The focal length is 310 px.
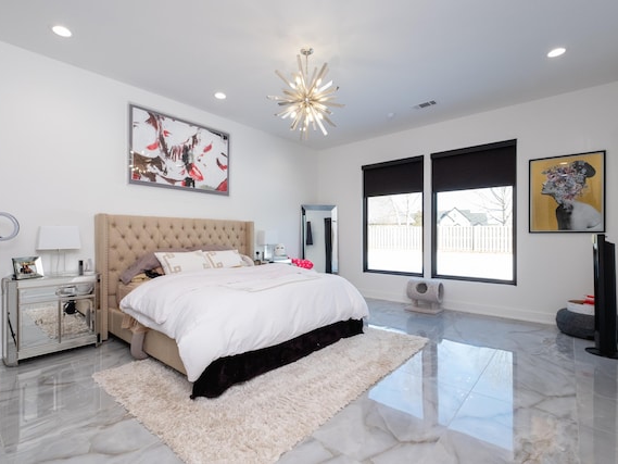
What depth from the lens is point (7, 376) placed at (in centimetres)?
252

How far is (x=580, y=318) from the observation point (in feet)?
12.1

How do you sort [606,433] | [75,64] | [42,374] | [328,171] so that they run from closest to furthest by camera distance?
[606,433], [42,374], [75,64], [328,171]

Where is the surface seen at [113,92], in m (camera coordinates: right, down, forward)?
(-2.35, -1.66, 3.66)

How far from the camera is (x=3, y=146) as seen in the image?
2.90 metres

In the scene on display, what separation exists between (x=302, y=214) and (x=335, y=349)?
350 cm

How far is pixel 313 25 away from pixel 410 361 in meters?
3.16

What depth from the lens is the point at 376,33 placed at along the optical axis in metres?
2.89

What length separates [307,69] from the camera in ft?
11.1

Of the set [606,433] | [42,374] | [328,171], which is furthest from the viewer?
[328,171]

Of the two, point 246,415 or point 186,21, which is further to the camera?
point 186,21

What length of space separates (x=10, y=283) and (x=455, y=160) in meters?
5.82

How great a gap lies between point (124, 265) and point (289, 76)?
116 inches

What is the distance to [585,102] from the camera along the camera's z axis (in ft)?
13.4

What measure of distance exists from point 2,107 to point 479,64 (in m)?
4.85

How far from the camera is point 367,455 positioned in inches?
66.9

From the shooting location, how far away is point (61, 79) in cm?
326

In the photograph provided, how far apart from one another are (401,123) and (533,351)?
12.0 feet

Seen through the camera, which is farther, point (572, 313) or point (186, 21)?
point (572, 313)

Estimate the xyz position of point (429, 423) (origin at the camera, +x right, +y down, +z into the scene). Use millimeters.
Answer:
(756, 1206, 2012)

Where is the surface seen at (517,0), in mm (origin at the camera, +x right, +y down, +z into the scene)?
(1618, -1803, 2514)

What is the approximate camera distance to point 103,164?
358 centimetres

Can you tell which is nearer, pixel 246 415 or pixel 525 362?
pixel 246 415
